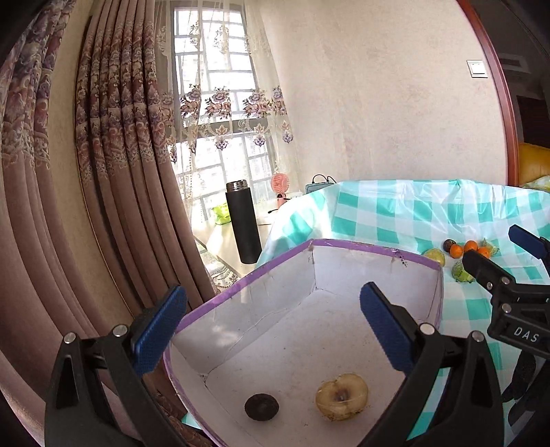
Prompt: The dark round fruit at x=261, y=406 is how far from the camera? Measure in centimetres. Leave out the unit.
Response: 18.6

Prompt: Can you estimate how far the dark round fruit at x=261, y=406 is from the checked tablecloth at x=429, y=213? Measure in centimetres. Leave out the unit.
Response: 58.7

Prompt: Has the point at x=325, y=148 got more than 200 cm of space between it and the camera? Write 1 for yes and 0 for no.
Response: 0

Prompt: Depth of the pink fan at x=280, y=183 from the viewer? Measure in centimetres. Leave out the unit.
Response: 89.4

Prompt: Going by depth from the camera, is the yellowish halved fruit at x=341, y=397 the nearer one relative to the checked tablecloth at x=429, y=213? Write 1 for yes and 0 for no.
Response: 1

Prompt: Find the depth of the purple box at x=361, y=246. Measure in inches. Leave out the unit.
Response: 13.1

